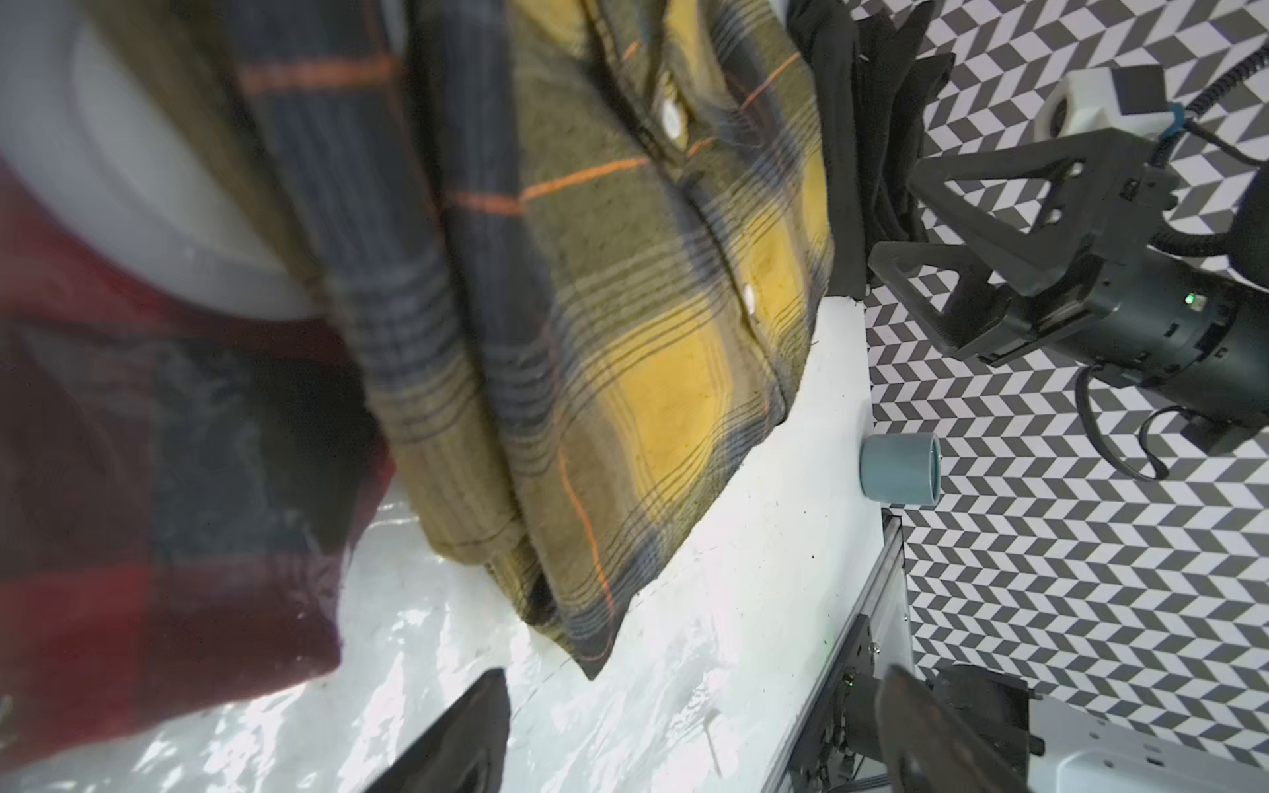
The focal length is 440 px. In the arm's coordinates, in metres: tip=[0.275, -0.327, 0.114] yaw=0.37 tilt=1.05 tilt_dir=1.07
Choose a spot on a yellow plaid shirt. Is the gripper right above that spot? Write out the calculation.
Yellow plaid shirt: at (663, 210)
Spot straight below the gripper: (429, 588)
Error right in the picture ~ 0.031 m
Error up in the picture ~ 0.115 m
Picture right, in the arm's axes = (cos(yaw), sin(yaw)) = (cos(0.37), sin(0.37)) = (0.932, 0.362)
Picture up, in the arm's axes = (-sin(yaw), cos(yaw)) = (-0.362, 0.932)
Move = error right * picture right + error up * picture up = 0.031 * (0.932, 0.362) + 0.115 * (-0.362, 0.932) = (-0.013, 0.118) m
New position = tip + move = (0.275, -0.327) + (-0.013, 0.118) = (0.262, -0.209) m
Length of the move = sqrt((-0.013)**2 + 0.118**2) = 0.119 m
Lined up (within 0.02 m)? 0.119 >= 0.02, so no
